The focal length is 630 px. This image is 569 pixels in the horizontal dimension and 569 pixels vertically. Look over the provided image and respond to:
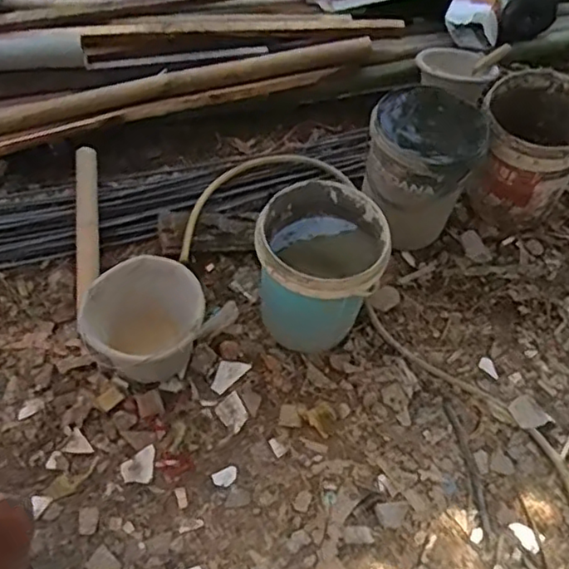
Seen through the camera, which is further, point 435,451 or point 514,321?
point 514,321

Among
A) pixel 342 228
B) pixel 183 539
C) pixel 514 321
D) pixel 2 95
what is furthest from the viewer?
pixel 2 95

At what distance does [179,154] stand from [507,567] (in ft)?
5.064

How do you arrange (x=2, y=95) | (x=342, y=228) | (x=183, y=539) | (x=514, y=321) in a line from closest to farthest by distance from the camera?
(x=183, y=539)
(x=342, y=228)
(x=514, y=321)
(x=2, y=95)

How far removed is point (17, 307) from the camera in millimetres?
1810

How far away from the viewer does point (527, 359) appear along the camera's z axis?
1743 mm

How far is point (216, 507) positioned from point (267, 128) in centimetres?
123.5

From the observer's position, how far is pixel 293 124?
83.88 inches

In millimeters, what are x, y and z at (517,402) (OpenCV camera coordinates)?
(616, 311, 1670)

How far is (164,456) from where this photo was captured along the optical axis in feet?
5.119

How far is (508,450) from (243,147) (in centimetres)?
126.5

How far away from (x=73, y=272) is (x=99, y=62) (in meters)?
0.693

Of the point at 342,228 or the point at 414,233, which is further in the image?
the point at 414,233

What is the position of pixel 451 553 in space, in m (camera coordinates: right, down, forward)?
(0.384, 0.618, 1.453)

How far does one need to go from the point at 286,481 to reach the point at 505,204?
3.441 feet

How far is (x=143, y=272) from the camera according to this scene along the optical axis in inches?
64.55

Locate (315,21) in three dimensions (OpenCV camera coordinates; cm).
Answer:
(10.2, -87.8, 209.8)

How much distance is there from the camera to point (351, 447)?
158.9 centimetres

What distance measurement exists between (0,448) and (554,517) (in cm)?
137.4

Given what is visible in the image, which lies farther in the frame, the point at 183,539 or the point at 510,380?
the point at 510,380

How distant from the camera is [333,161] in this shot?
6.742 feet

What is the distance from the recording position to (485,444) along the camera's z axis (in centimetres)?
159.4

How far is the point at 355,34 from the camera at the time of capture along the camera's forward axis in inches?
82.20
